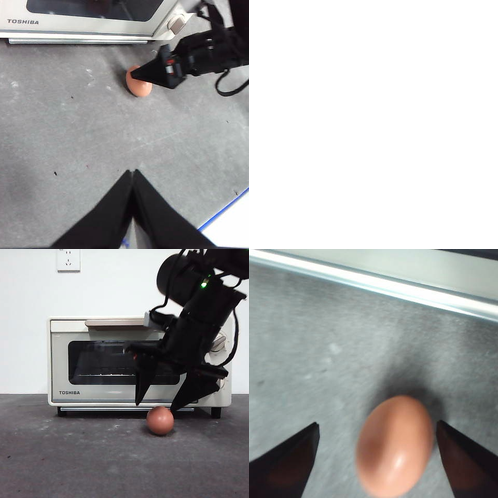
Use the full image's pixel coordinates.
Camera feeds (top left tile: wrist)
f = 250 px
fingertips to the egg near [137, 85]	32.4 cm
the oven near [18, 20] in-plane end effector correction	15.3 cm left, 7.1 cm up
the oven near [18, 20] depth value	33.7 cm
